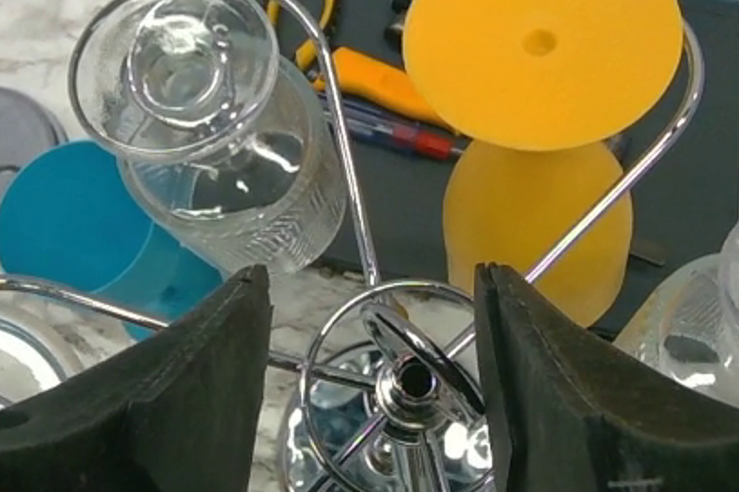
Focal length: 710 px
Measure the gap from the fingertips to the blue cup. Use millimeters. Around 312 millimeters to the blue cup.
